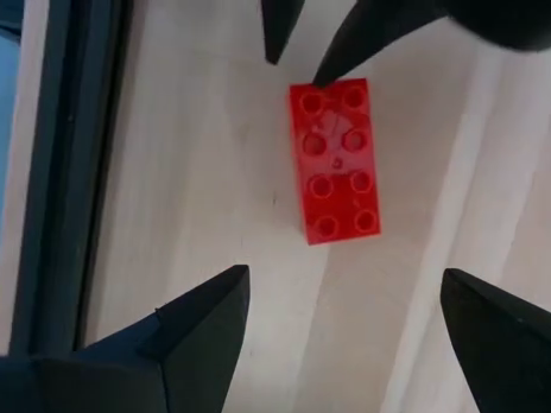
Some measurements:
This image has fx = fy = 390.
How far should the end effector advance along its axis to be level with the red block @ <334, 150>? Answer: That'd be 0.06 m.
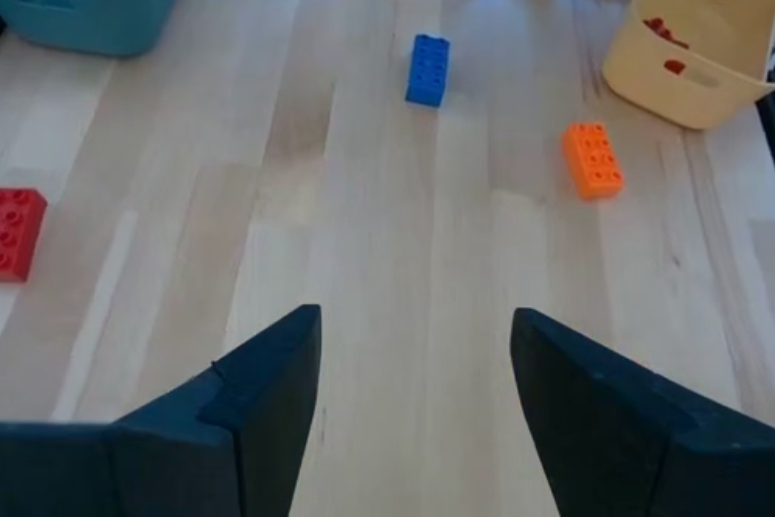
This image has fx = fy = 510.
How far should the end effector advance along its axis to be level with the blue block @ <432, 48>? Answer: That'd be 0.40 m.
